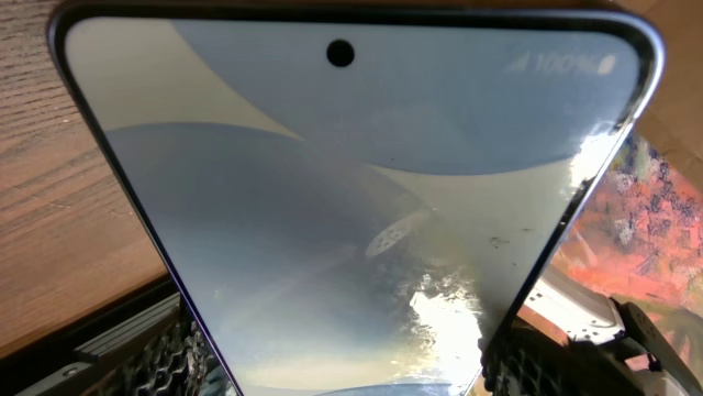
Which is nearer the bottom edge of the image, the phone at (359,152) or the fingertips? the fingertips
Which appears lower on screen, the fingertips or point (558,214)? the fingertips
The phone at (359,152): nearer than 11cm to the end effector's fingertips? yes
